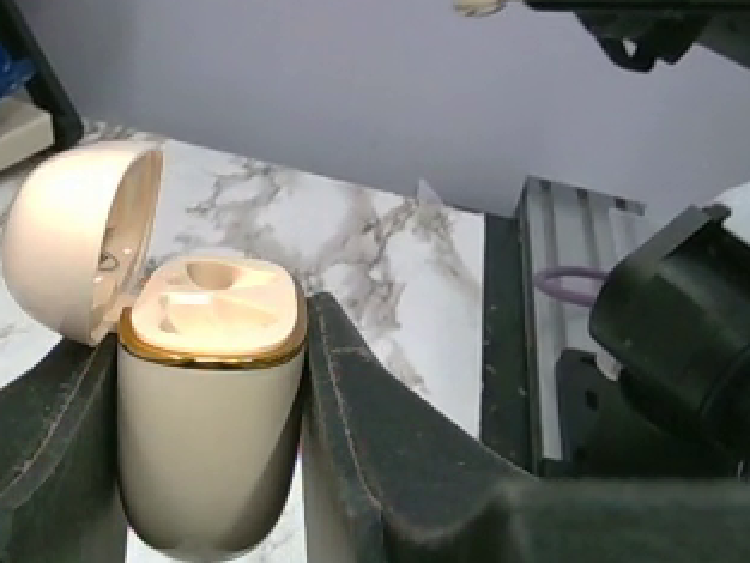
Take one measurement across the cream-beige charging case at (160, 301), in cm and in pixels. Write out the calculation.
Physical size ≈ 5.0 cm
Opposite edges: (81, 147), (275, 522)
Size in the image = sqrt((275 - 81)^2 + (522 - 147)^2) = 422 px
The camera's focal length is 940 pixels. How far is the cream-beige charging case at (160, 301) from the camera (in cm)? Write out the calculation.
Depth = focal length * physical size / size in the image = 940 * 5.0 / 422 = 11.1 cm
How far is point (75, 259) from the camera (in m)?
0.103
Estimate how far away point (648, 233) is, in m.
0.697
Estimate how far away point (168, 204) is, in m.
0.635
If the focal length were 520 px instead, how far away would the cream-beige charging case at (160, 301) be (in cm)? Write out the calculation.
Depth = focal length * physical size / size in the image = 520 * 5.0 / 422 = 6.2 cm
